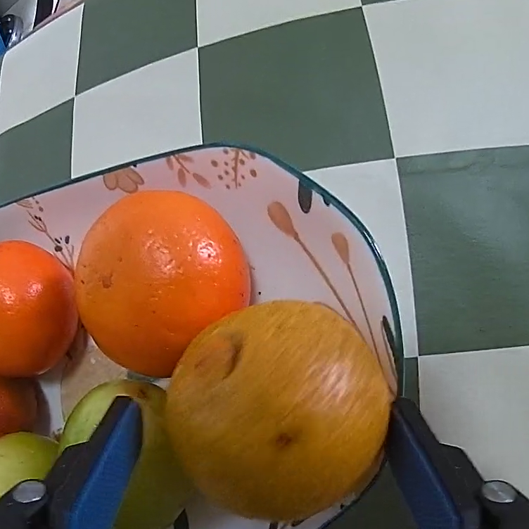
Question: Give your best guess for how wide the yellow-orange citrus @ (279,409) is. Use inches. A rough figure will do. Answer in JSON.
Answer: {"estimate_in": 2}

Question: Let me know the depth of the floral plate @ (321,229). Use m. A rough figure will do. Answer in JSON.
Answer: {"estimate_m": 0.14}

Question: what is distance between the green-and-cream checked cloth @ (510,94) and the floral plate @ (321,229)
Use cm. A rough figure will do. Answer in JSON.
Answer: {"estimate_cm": 10}

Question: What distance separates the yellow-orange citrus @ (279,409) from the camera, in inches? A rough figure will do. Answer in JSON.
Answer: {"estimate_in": 4}

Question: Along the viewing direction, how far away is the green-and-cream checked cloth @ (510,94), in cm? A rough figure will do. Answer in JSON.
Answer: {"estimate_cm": 14}

